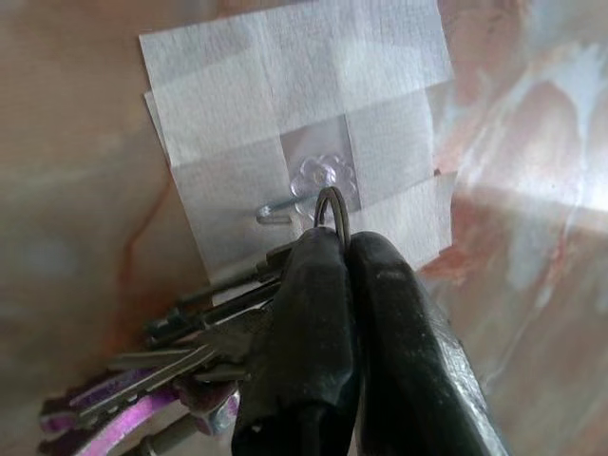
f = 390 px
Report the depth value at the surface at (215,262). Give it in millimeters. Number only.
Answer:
112
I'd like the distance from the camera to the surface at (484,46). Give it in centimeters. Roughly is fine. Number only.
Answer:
14
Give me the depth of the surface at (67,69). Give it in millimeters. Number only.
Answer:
87
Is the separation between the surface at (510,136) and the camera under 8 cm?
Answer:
No.
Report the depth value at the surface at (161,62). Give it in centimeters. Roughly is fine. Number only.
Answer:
10
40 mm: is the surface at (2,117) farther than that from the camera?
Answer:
Yes.
